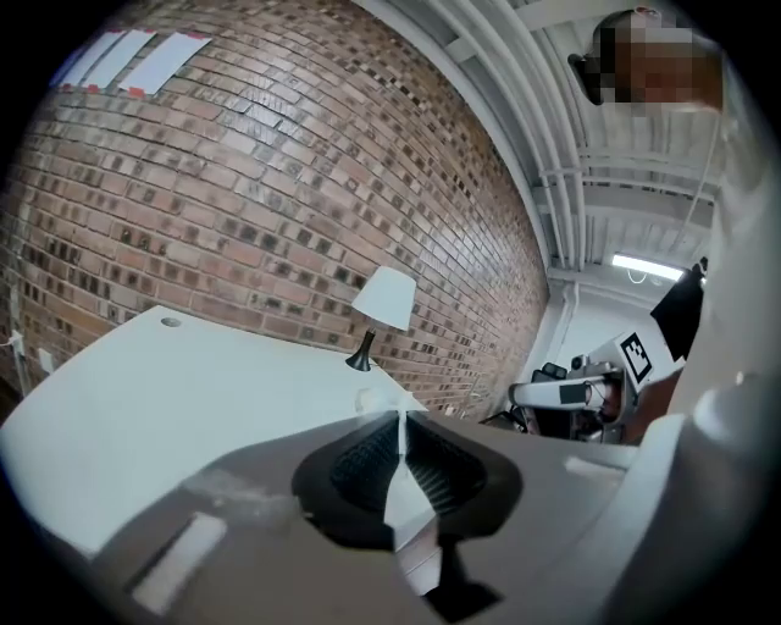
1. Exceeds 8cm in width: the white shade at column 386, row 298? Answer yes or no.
yes
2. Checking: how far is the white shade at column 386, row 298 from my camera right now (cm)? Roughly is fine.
Approximately 57cm.
